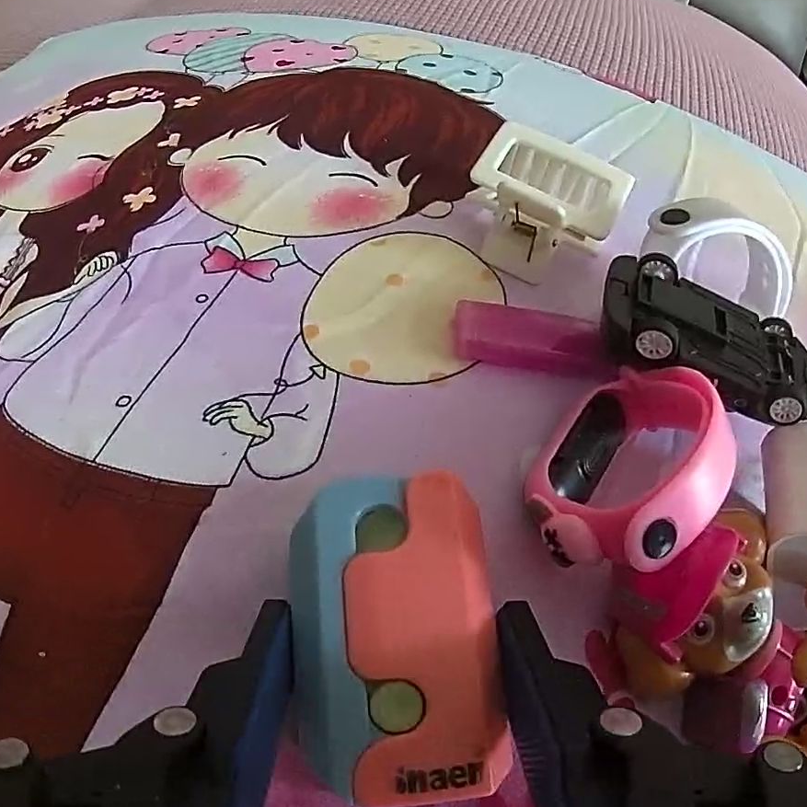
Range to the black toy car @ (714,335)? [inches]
Roughly 5.1 in
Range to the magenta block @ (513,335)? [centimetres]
Roughly 15.8 cm
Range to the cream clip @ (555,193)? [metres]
Roughly 0.172 m
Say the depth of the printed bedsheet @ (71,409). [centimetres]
Roughly 14.4 cm
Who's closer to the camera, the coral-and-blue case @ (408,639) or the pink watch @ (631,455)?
The coral-and-blue case
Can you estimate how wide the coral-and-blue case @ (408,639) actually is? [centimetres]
Roughly 4.1 cm
